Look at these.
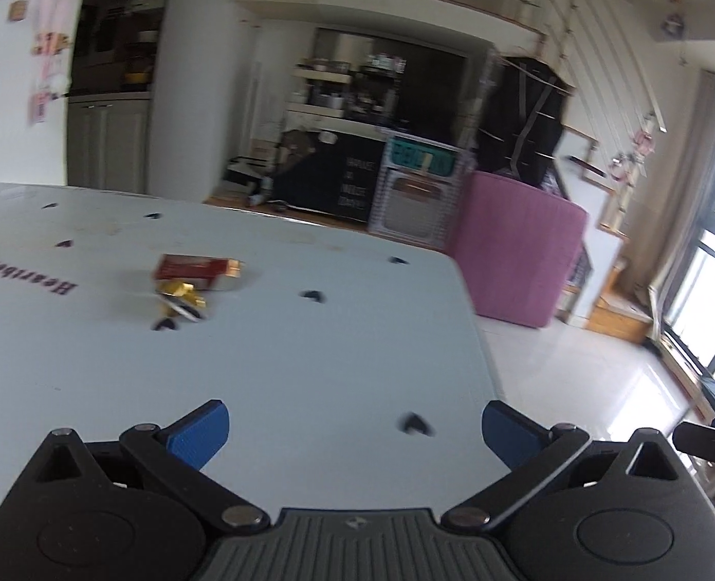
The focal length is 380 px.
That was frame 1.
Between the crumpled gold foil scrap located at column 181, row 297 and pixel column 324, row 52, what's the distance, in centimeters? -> 233.5 centimeters.
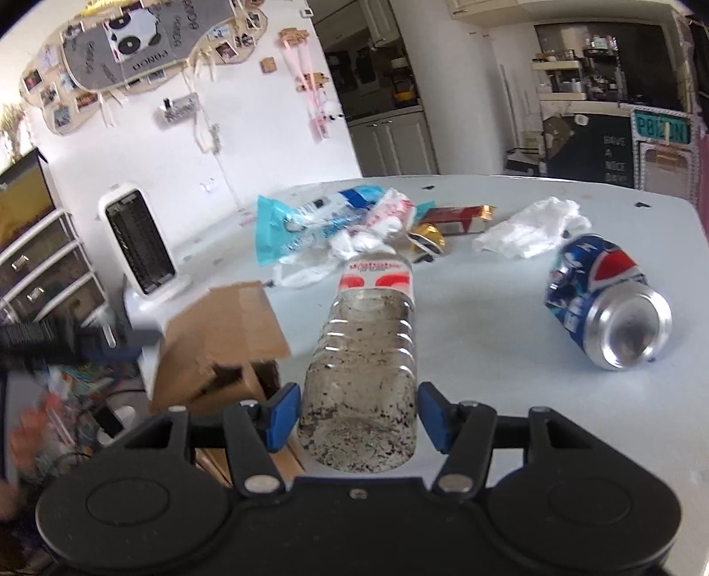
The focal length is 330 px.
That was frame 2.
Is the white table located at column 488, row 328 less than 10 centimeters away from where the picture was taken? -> Nope.
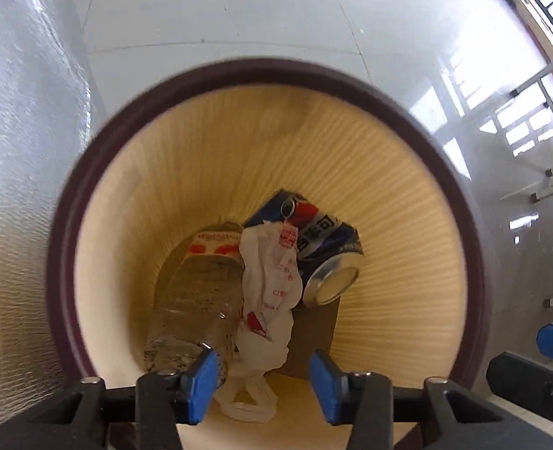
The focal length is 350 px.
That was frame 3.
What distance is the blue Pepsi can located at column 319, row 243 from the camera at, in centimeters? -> 30.6 centimeters.
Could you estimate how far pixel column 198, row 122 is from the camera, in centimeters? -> 19.8 centimeters.
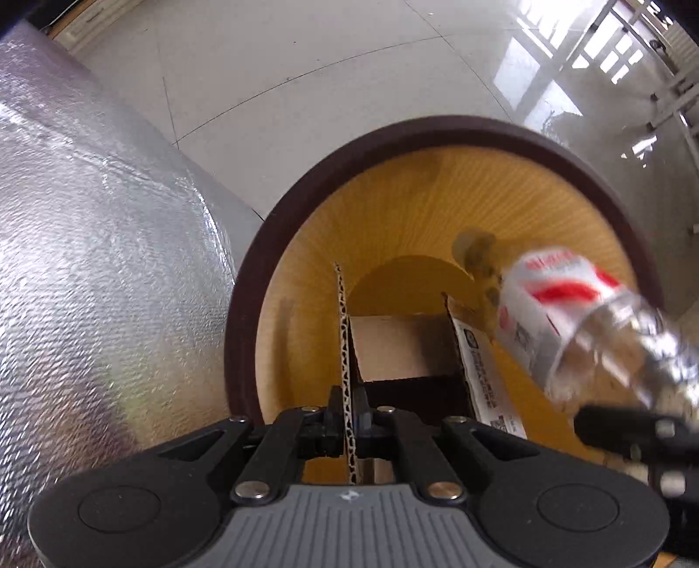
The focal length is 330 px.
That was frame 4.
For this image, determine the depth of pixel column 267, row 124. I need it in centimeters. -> 69.5 centimeters.
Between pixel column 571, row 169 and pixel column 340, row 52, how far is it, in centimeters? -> 86.7 centimeters.
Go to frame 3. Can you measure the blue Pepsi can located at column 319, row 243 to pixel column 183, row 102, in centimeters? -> 17.8 centimeters.
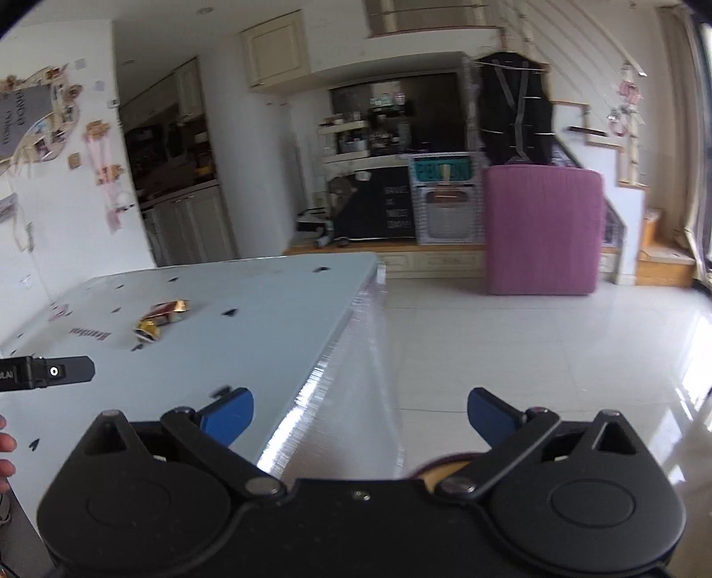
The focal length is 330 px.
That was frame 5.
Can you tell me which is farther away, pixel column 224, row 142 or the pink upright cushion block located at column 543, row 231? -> Pixel column 224, row 142.
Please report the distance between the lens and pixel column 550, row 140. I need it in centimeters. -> 149.7 centimeters.
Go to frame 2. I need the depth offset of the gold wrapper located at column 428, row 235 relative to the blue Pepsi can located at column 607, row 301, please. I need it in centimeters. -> 23.3 centimeters.
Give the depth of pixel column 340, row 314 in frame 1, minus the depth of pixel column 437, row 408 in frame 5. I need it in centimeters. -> -80.9 centimeters.
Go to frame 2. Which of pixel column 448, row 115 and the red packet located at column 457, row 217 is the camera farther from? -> Pixel column 448, row 115.
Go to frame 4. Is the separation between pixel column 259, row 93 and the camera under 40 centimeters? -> Nope.
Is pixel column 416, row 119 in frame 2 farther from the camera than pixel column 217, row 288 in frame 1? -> Yep.
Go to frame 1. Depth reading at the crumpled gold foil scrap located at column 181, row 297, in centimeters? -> 36.2 centimeters.
